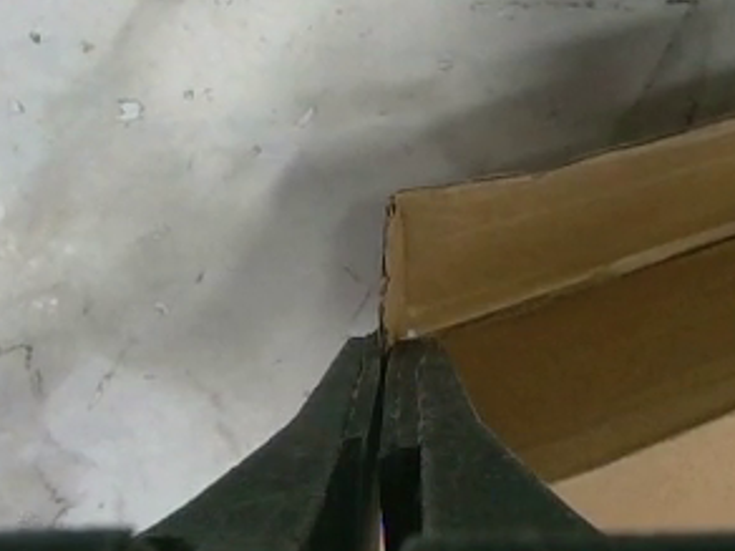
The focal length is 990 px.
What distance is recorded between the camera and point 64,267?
168mm

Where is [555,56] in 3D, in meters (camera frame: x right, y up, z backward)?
(0.033, 0.038, -0.171)

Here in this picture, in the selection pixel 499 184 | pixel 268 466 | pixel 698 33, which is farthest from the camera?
pixel 698 33

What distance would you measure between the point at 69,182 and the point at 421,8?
0.06m

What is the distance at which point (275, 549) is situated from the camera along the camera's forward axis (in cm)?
7.3

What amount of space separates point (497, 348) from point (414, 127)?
4.1 cm

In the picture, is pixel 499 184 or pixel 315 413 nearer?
pixel 315 413

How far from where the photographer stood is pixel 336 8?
16.0 cm

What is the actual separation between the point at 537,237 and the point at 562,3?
0.136 ft

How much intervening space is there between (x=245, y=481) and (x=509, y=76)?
102mm

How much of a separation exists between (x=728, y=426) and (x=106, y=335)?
0.338 feet

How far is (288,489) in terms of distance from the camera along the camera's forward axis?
8.9 cm

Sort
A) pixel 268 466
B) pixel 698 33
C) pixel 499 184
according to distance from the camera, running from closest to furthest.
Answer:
pixel 268 466 → pixel 499 184 → pixel 698 33

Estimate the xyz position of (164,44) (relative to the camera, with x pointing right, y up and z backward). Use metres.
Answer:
(-0.032, 0.036, -0.156)

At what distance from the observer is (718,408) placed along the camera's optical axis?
14.5 cm

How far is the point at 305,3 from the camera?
0.16 m

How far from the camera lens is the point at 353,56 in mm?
163

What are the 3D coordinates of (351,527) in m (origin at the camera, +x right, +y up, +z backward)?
(-0.001, -0.020, -0.079)

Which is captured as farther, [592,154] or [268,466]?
[592,154]

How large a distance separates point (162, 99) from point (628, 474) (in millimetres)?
92

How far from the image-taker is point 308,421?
108 millimetres

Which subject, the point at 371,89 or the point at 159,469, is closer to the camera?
the point at 371,89

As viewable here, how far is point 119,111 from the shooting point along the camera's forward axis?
0.16m
